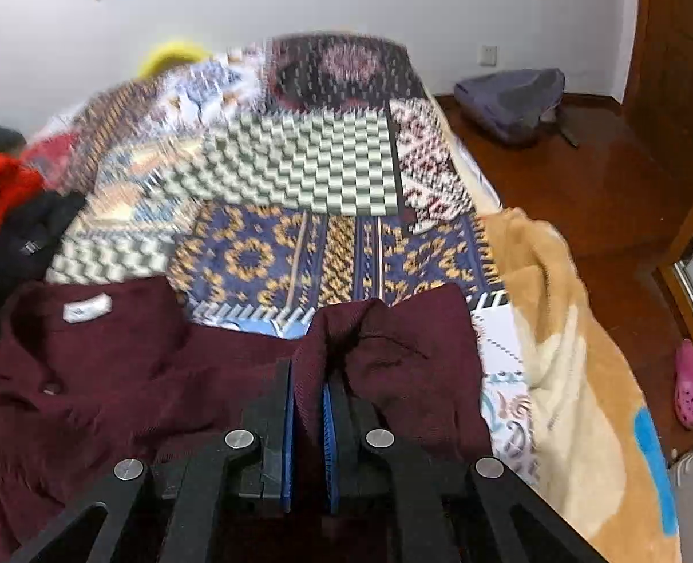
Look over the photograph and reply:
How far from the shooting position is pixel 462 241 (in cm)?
25.4

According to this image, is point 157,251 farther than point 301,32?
No

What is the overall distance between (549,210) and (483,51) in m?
0.738

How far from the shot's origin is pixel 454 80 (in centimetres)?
126.7

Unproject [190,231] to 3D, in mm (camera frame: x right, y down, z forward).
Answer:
(-141, -46, 297)

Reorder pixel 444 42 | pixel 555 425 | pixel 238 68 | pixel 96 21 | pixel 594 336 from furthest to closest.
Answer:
pixel 444 42 > pixel 96 21 > pixel 238 68 > pixel 594 336 > pixel 555 425

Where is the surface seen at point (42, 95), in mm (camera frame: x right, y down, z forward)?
(-1214, -790, 887)

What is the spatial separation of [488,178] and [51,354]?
118.7 cm

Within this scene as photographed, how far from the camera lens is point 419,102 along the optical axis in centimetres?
44.9

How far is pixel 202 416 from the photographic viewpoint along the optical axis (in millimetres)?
163

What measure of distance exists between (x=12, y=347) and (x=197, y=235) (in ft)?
0.656

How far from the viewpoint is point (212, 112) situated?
0.448 m

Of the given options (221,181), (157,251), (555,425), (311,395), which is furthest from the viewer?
(221,181)

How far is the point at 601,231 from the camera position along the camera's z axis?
0.901 metres

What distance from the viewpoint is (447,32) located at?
108.6cm

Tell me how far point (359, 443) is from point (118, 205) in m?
0.353

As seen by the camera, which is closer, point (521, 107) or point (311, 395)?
point (311, 395)

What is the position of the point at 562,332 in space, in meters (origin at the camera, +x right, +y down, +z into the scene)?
(0.142, 0.032, 0.197)

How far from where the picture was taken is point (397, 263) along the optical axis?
0.292m

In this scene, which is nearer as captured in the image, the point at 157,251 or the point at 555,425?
the point at 555,425

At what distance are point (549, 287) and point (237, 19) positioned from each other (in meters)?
1.270

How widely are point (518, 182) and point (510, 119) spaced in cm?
22.8

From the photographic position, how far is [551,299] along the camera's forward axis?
21.4 cm
